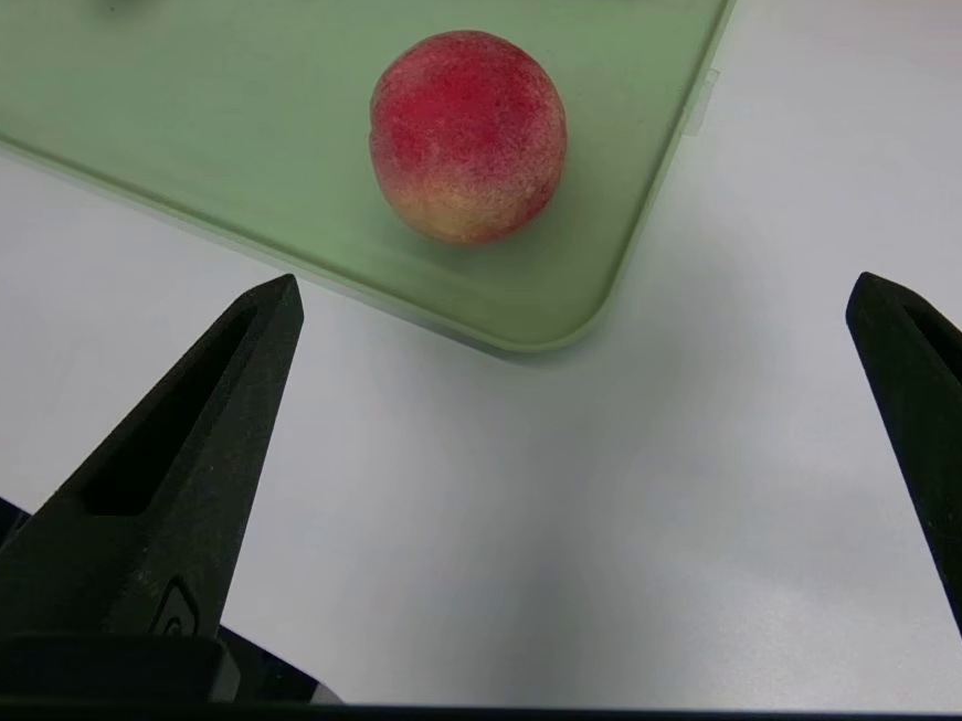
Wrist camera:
nearer item, the peach vs the green tray: the peach
width of the peach in scene: 68 mm
est. distance the peach at (x=467, y=142) to the green tray at (x=164, y=54): 203 mm
